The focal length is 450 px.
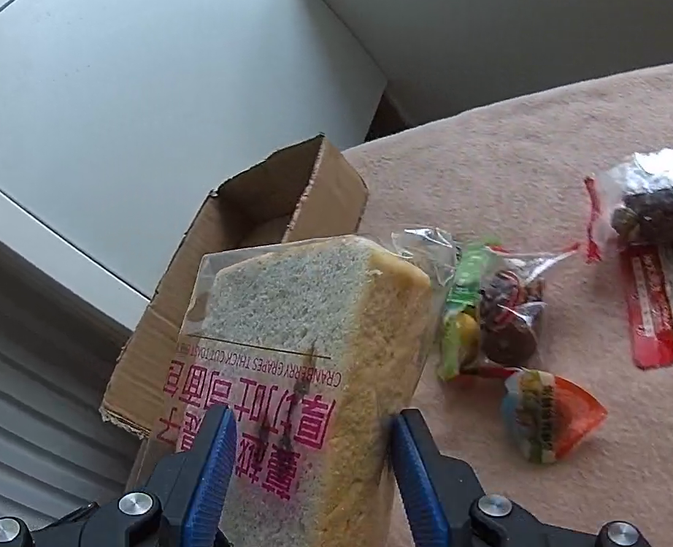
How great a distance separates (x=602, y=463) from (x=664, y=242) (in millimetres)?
114

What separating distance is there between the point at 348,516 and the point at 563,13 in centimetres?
78.1

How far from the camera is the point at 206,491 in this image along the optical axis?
0.082 m

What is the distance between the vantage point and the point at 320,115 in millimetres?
671

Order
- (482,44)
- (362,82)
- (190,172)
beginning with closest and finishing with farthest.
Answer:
(190,172) → (482,44) → (362,82)

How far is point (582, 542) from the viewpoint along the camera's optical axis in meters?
0.066

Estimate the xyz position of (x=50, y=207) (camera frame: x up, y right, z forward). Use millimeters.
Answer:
(67, -267, 359)

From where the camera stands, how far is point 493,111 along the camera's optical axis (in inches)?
13.28

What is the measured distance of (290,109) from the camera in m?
0.625

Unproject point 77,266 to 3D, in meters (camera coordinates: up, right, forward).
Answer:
(0.010, -0.241, 0.372)

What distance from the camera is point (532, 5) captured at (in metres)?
0.592

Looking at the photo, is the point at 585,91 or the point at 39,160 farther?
the point at 39,160

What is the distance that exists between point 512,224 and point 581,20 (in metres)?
0.581

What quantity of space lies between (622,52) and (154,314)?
80.2 centimetres

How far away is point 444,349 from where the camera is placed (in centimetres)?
21.6

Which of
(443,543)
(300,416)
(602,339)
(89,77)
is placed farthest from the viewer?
(89,77)

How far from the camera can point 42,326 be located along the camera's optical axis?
44.5 centimetres

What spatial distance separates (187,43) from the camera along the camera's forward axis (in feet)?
1.632

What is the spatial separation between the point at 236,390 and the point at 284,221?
325 millimetres

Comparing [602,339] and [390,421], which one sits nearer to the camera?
[390,421]

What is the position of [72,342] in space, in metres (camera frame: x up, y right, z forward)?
(-0.080, -0.318, 0.472)

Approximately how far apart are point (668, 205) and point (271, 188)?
34.4 centimetres

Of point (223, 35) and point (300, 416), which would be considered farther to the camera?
point (223, 35)
